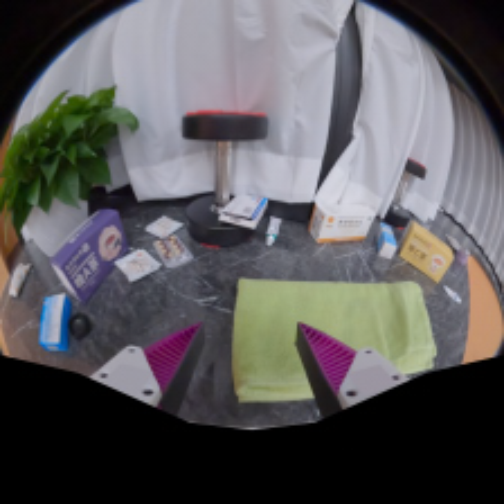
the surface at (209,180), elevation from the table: 83 mm
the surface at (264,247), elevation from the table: 0 mm
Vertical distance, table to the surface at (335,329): 21 mm
